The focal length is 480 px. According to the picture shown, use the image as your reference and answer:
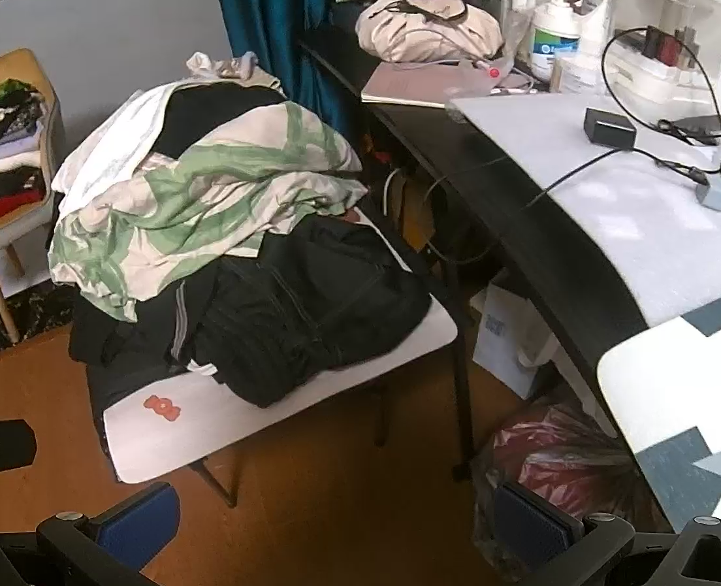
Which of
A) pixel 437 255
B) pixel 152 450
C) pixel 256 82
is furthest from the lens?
pixel 256 82

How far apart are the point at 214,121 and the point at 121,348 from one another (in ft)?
1.31

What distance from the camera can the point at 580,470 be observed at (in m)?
0.76

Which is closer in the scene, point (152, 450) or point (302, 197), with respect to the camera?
point (152, 450)

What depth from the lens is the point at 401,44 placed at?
76.0cm

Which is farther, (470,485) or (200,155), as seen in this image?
(470,485)

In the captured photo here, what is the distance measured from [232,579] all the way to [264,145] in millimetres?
825

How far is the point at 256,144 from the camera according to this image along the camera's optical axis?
0.70 meters

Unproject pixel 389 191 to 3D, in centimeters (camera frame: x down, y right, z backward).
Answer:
(-25.6, 7.4, -121.9)

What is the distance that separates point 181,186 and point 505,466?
72.5cm

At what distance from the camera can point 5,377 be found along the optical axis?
1.22m

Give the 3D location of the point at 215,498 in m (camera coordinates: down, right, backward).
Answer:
(0.445, -0.320, -0.977)

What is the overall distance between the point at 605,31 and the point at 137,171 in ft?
2.78

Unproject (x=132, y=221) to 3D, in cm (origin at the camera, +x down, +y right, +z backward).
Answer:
(-11.1, -32.6, -65.4)

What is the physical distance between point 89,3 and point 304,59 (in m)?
1.54

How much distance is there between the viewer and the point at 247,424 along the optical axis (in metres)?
0.58

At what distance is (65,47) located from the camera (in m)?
1.84

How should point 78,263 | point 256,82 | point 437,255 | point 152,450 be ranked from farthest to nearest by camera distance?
1. point 256,82
2. point 437,255
3. point 78,263
4. point 152,450

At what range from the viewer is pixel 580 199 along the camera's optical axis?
17.59 inches

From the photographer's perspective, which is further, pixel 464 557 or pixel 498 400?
pixel 498 400

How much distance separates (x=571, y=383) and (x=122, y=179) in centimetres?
84.2

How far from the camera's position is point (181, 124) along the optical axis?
2.511ft

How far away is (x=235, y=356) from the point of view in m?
0.59
